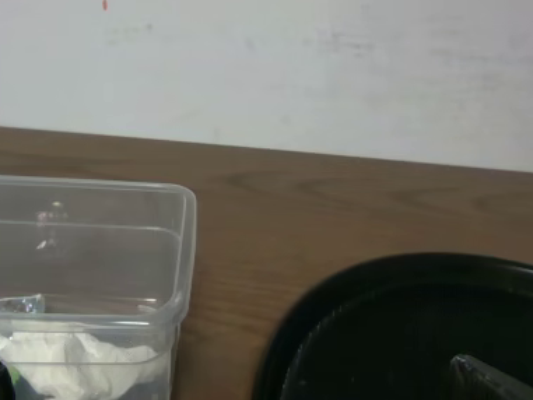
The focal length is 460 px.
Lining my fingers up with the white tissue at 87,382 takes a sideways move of 0.08 m to the left.
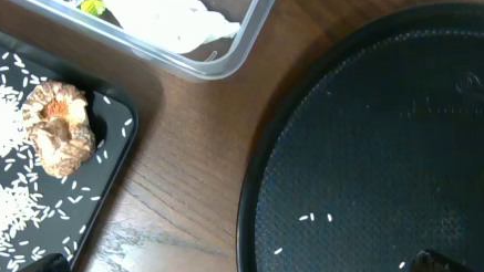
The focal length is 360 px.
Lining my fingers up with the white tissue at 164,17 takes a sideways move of 0.05 m to the left.
